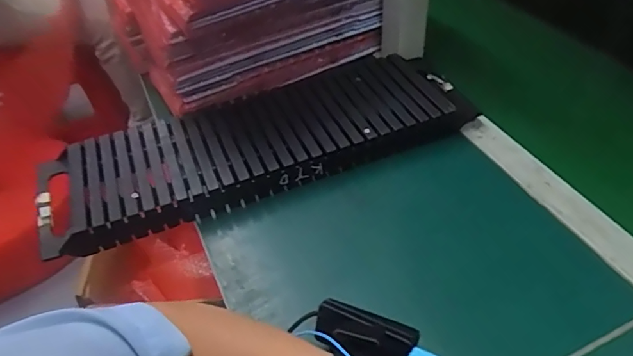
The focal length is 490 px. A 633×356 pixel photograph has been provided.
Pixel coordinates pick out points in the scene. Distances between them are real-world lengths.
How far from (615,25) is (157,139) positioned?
811mm

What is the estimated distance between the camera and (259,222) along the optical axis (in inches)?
18.62

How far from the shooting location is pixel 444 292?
0.413m

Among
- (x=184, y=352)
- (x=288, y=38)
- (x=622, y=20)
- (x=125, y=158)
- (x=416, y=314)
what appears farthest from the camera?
(x=622, y=20)

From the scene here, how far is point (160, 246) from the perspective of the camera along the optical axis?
1.077 meters

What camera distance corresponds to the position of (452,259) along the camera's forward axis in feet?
1.392

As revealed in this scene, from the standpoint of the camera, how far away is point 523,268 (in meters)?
0.423

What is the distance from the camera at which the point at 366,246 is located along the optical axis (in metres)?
0.425

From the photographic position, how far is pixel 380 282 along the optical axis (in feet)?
1.357

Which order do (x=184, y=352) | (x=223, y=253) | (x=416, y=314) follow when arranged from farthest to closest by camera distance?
(x=223, y=253)
(x=416, y=314)
(x=184, y=352)

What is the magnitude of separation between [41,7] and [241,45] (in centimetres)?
116.9

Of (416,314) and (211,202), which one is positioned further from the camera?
(211,202)

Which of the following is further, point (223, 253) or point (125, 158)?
point (125, 158)

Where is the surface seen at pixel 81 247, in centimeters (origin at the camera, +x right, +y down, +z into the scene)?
(-21.6, 6.4, 45.6)

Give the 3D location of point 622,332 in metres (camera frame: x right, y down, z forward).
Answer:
(0.230, 0.117, 0.372)

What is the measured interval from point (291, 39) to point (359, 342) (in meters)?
0.404

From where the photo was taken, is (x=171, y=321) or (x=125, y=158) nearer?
(x=171, y=321)

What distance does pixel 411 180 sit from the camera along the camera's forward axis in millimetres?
482

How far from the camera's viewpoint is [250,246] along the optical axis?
45.3cm

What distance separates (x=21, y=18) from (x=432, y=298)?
1576 millimetres

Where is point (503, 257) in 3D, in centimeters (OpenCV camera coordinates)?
(16.2, 6.8, 42.8)

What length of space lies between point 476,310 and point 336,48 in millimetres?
386

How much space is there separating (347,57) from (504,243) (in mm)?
346
